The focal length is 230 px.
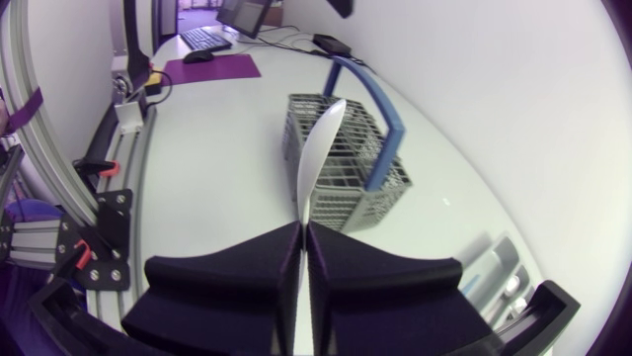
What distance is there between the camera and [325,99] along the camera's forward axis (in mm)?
395

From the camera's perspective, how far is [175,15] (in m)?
3.005

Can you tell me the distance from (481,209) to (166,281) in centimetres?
66.2

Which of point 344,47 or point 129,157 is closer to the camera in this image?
point 129,157

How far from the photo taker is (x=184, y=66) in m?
0.676

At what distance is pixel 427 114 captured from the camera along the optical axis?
2.500 feet

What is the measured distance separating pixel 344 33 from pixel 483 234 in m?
1.209

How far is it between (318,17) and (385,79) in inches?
32.40

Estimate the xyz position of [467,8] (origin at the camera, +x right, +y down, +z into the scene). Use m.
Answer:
(0.540, -0.532, 0.462)

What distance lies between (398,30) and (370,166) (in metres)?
0.822

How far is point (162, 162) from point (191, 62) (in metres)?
0.521

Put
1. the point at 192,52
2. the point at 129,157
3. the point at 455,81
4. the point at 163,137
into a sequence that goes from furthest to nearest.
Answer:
the point at 192,52 > the point at 455,81 > the point at 163,137 > the point at 129,157

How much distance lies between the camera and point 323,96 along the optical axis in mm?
393

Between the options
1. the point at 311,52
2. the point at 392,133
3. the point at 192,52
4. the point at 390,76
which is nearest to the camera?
the point at 392,133

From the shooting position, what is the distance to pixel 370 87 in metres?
0.249

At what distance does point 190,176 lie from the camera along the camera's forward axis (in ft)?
1.202

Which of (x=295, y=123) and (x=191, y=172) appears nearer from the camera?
(x=295, y=123)

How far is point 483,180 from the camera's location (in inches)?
22.49

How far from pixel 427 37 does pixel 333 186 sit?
0.781 meters

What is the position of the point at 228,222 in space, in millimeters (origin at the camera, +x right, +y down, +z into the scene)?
(-121, 87, 324)

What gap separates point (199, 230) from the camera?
0.991 feet

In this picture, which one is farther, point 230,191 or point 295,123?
point 230,191

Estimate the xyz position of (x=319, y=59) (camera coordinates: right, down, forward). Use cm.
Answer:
(5.7, -48.7, 94.4)
